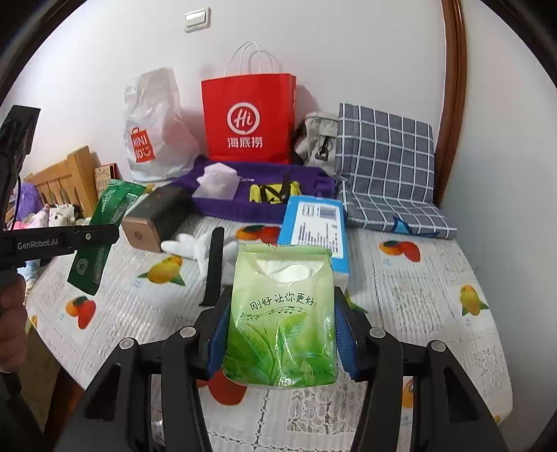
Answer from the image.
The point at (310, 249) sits 4.3 inches from the camera.
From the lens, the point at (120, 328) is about 8.1 inches away.
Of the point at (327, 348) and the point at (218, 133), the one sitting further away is the point at (218, 133).
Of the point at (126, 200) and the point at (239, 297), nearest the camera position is the point at (239, 297).
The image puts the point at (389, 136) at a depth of 16.6 inches.
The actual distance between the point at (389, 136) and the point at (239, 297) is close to 19.7 inches.
